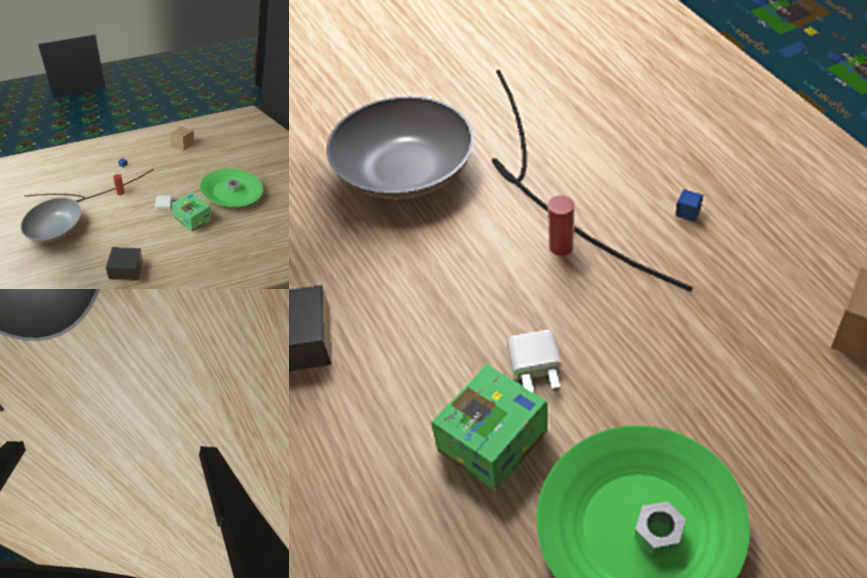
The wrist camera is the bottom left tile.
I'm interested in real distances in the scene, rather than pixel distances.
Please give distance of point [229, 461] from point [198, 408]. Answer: 0.105 m
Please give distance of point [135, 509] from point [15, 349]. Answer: 0.301 m
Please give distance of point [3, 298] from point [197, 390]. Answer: 0.223 m
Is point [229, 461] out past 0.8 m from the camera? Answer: No
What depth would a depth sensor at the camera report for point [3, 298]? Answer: 0.230 m
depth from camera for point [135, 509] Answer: 0.425 m
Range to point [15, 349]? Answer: 0.267 m
